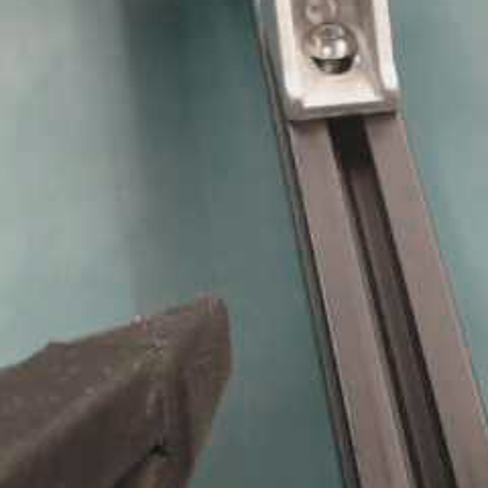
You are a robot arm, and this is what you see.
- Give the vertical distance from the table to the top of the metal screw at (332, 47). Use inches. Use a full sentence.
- Measured up from the table, the highest point of the metal screw at (332, 47) is at 1.7 inches.
